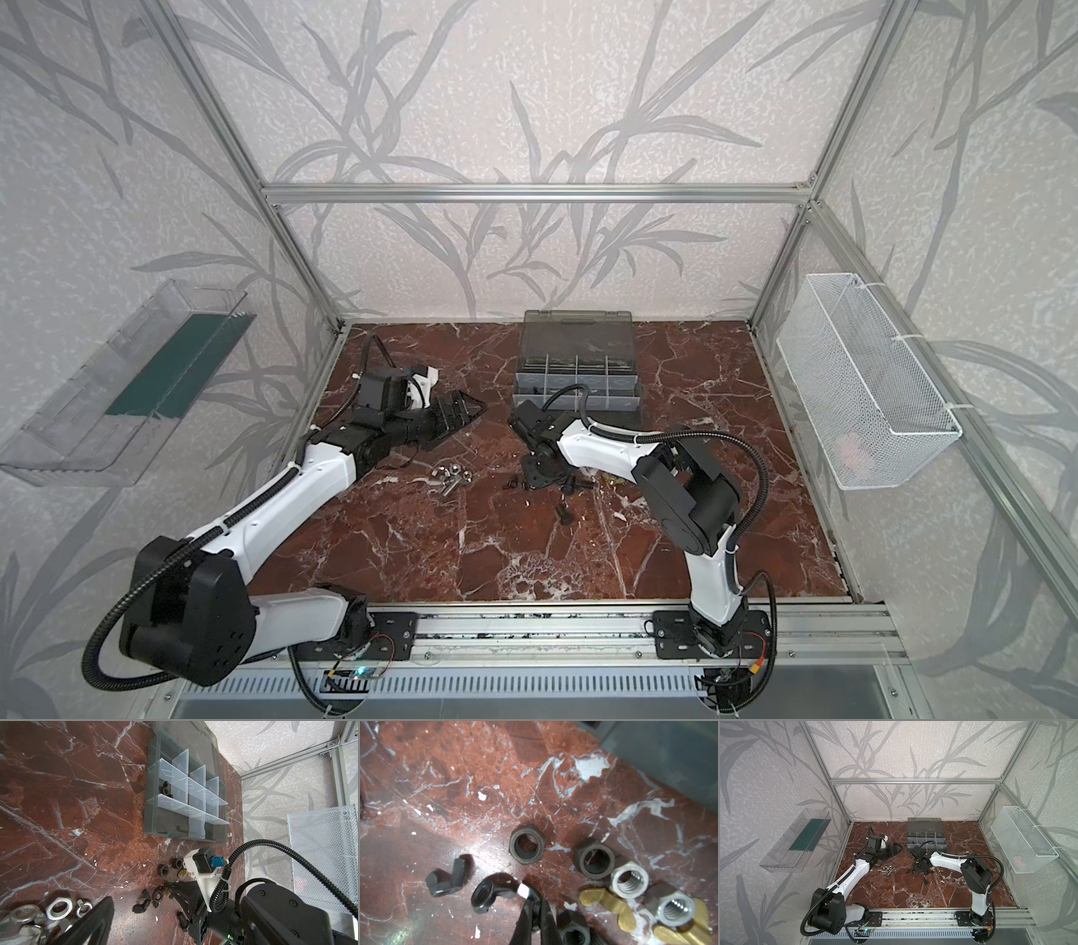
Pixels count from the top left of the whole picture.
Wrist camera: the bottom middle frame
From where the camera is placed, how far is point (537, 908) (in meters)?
0.09

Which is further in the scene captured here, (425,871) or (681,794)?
(425,871)

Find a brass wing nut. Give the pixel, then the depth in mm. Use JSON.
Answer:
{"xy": [610, 905], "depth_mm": 88}

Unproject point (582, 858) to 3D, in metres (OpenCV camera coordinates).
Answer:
(0.031, 0.015, 0.081)

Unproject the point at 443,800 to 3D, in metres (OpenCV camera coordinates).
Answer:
(-0.068, -0.024, 0.095)

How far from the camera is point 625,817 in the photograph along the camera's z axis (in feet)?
0.29

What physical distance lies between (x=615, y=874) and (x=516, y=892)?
0.07 meters

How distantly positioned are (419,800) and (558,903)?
0.13 meters

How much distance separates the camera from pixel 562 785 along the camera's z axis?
8.8cm

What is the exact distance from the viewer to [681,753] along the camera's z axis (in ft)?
0.26

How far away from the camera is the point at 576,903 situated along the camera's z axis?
103 mm

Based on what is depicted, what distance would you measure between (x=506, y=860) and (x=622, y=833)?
0.09 m

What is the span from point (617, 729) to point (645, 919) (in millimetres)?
132

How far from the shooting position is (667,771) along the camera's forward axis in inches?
3.12

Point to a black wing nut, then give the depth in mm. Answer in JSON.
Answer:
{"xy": [485, 896], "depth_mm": 94}

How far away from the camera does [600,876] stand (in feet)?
0.27

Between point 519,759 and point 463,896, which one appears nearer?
point 519,759

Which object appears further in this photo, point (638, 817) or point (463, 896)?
point (463, 896)

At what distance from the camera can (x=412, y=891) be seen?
0.11 meters
